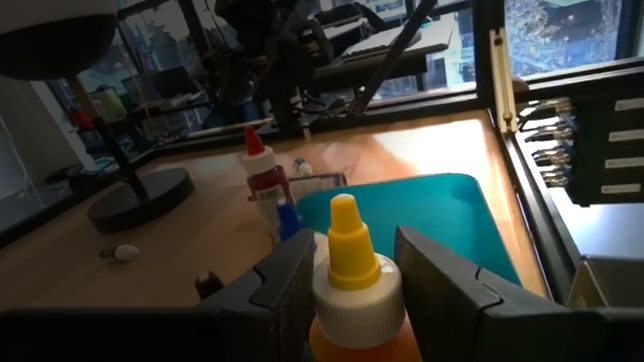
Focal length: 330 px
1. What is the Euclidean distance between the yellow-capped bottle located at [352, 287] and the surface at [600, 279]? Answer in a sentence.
It's about 0.13 metres.
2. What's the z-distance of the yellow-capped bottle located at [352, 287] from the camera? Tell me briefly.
Roughly 0.09 metres from the viewpoint.
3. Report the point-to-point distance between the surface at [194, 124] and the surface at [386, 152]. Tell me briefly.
Approximately 3.62 metres.
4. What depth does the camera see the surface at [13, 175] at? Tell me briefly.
Depth: 4.08 metres.
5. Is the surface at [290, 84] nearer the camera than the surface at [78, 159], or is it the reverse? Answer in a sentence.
It's the surface at [290, 84].
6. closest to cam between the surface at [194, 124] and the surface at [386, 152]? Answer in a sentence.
That would be the surface at [386, 152].
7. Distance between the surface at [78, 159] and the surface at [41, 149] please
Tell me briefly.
Roughly 0.42 metres in a straight line.
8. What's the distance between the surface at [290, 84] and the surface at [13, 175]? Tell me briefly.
5.35 metres or so.
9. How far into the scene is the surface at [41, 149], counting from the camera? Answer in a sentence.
Its depth is about 4.28 metres.
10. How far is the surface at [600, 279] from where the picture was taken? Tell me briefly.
About 0.15 metres.
